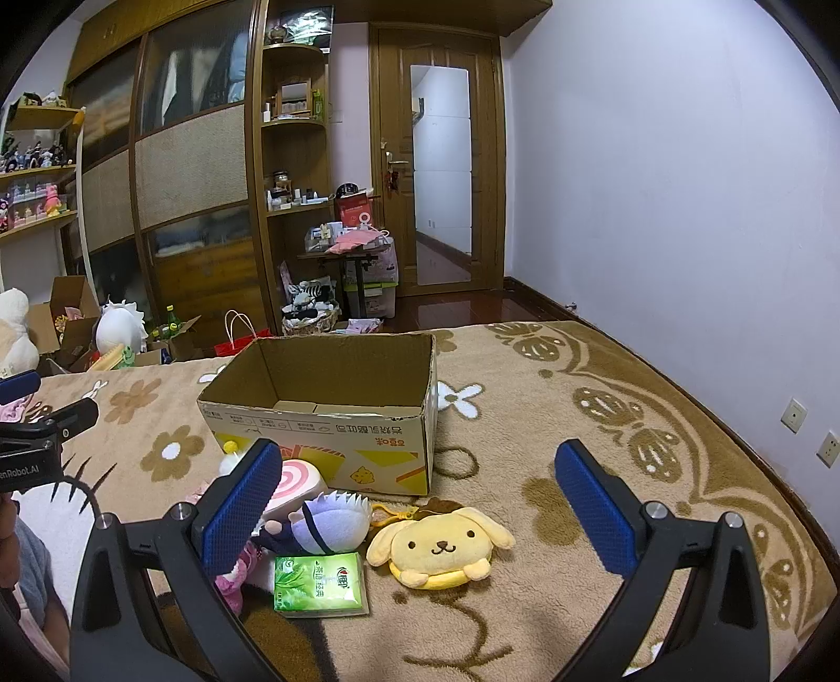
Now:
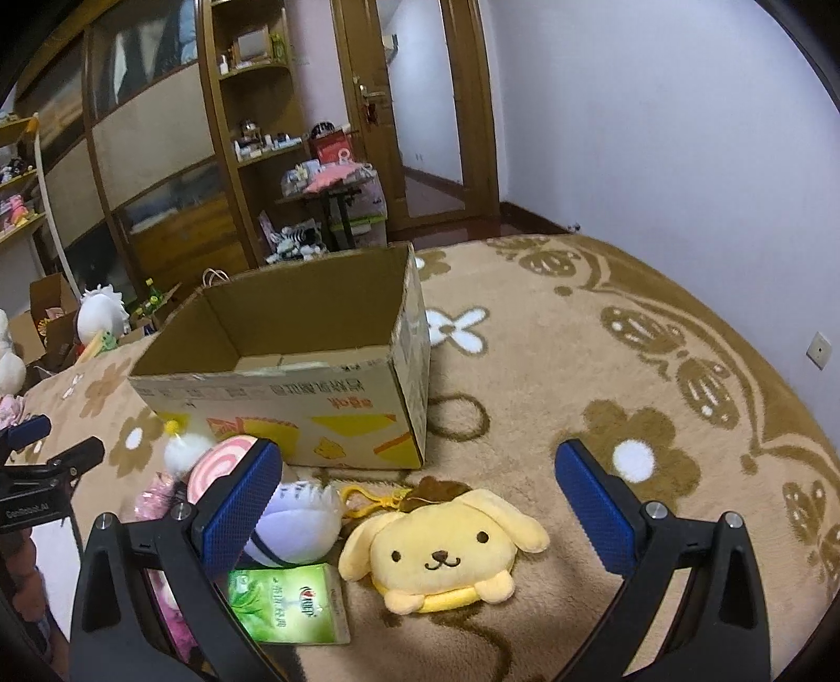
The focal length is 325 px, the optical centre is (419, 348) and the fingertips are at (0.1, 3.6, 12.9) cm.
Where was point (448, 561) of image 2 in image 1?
[447, 548]
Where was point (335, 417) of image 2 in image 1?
[376, 451]
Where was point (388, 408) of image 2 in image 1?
[414, 448]
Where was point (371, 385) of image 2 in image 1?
[407, 432]
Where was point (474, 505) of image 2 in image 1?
[466, 515]
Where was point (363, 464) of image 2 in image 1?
[385, 490]
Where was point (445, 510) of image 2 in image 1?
[446, 517]
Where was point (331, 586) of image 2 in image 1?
[360, 569]
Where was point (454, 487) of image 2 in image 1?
[452, 505]
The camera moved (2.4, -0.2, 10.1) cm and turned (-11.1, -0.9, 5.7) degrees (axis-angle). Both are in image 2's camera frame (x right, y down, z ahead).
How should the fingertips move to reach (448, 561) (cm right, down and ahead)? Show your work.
In image 1: (447, 548)
Lens distortion: large, but it has little effect on this depth
Corrected for the turn = (447, 548) rotated by (11.1, 0.9, -5.7) degrees = (464, 466)
Disparity in y = 466 - 561 = -95 px
Pixels from centre = 466 - 348 = 118 px
Depth = (focal length × move down - pixels from centre × move ahead) / disparity = (325 × (-0.2) - 118 × 10.1) / (-95) = (-65 - 1191.8) / (-95) = -1256.8 / (-95) = 13.2 cm
Right of the camera ≈ 1.4 cm
Down from the camera ≈ 10.3 cm
Offset = (right, down, depth) - fingertips = (1.4, 10.3, 13.2) - (0.1, 3.6, 12.9) = (1.3, 6.7, 0.3) cm
Between the fingers? no
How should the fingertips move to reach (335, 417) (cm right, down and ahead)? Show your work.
In image 1: (376, 451)
Lens distortion: small
Corrected for the turn = (376, 451) rotated by (11.1, 0.9, -5.7) degrees = (390, 388)
Disparity in x = 390 - 335 = 55 px
Pixels from centre = 390 - 419 = -29 px
Depth = (focal length × move right - pixels from centre × move ahead) / disparity = (325 × 2.4 - (-29) × 10.1) / 55 = (780 - (-292.9)) / 55 = 1072.9 / 55 = 19.5 cm
Right of the camera ≈ -5.2 cm
Down from the camera ≈ 4.3 cm
Offset = (right, down, depth) - fingertips = (-5.2, 4.3, 19.5) - (0.1, 3.6, 12.9) = (-5.3, 0.7, 6.6) cm
Between the fingers? no
